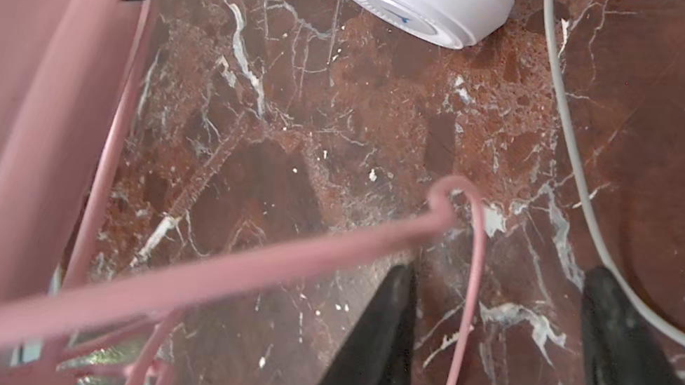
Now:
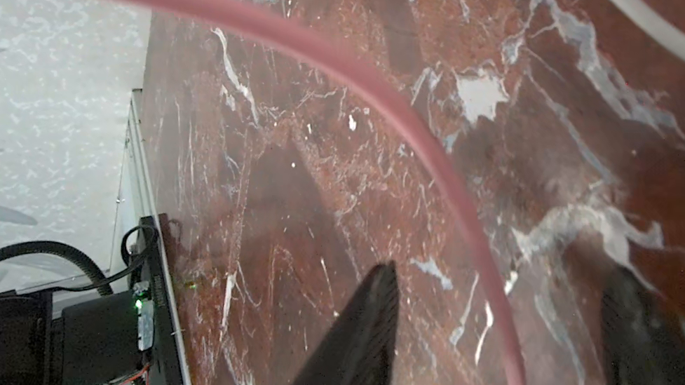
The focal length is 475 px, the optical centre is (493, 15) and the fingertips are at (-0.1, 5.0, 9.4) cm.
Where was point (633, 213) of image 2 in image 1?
[555, 325]
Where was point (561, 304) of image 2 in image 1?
[496, 353]
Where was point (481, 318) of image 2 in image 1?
[437, 342]
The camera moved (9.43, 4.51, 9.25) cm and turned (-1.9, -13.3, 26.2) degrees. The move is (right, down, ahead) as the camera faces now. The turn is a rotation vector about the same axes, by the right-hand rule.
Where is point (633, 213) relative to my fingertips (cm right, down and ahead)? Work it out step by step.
Match in image 1: (555, 325)
Lens distortion: small, but non-square pixels can throw off triangulation
Estimated depth ≈ 10.1 cm
Right of the camera ≈ 3.0 cm
Down from the camera ≈ 3.9 cm
Offset = (right, down, depth) − fingertips = (3.0, 3.9, 10.1) − (-0.1, 5.0, 9.4) = (3.1, -1.1, 0.7) cm
Between the fingers? maybe
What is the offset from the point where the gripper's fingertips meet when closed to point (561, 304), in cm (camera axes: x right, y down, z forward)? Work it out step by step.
Match in image 1: (496, 353)
Lens distortion: small, but non-square pixels can throw off triangulation
Estimated depth ≈ 11.3 cm
Right of the camera ≈ 1.6 cm
Down from the camera ≈ 6.4 cm
Offset = (right, down, depth) − fingertips = (1.6, 6.4, 11.3) − (-0.1, 5.0, 9.4) = (1.7, 1.4, 1.9) cm
Between the fingers? no
